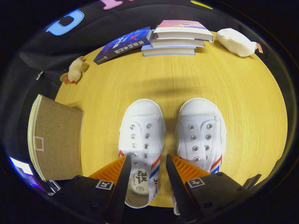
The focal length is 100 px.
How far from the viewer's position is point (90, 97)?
0.32 m

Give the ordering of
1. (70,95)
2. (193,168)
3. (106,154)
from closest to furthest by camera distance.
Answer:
1. (193,168)
2. (106,154)
3. (70,95)

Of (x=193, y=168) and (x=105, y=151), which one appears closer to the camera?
(x=193, y=168)

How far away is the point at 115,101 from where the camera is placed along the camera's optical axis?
0.27m

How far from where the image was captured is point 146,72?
0.27m

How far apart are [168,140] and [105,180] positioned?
146 mm

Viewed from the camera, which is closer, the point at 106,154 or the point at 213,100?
the point at 213,100

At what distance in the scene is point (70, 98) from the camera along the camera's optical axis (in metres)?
0.39

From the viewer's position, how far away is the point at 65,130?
0.709 feet

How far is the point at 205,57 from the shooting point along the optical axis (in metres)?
0.22

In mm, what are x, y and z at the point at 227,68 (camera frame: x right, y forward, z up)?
(212, 192, 140)

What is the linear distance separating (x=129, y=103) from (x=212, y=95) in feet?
0.64

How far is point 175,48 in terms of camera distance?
238mm

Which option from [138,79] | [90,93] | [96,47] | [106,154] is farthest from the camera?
[96,47]

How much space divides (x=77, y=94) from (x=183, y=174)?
0.48 metres

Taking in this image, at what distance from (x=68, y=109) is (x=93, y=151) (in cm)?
16.2

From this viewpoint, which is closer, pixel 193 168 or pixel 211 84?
pixel 193 168

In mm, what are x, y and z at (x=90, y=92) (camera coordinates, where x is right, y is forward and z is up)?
(-224, 332, 86)

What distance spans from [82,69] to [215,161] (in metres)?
0.63

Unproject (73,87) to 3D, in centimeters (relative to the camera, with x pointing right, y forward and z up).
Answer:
(-40.2, 41.4, 15.6)

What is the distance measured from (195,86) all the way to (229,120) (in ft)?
0.38

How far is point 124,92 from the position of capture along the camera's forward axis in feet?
0.88

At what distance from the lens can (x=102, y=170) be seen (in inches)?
3.44
